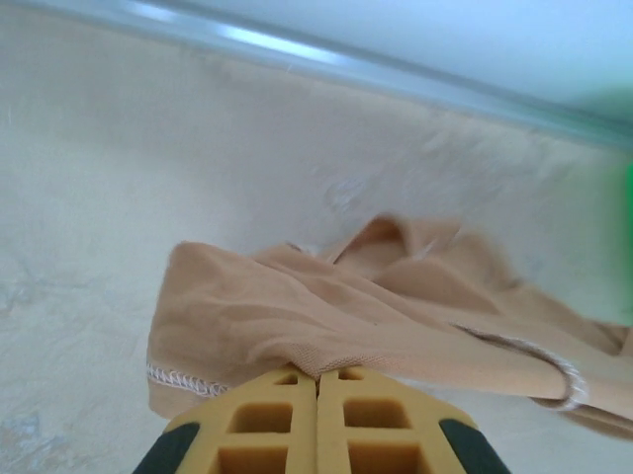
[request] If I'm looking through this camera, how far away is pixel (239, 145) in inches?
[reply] 14.9
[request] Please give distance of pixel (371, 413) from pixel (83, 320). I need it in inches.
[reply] 11.6
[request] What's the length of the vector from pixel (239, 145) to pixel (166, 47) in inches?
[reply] 4.8
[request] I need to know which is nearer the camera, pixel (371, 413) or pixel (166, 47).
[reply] pixel (371, 413)
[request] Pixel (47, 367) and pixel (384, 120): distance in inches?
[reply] 15.8
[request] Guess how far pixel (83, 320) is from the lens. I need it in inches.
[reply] 11.7
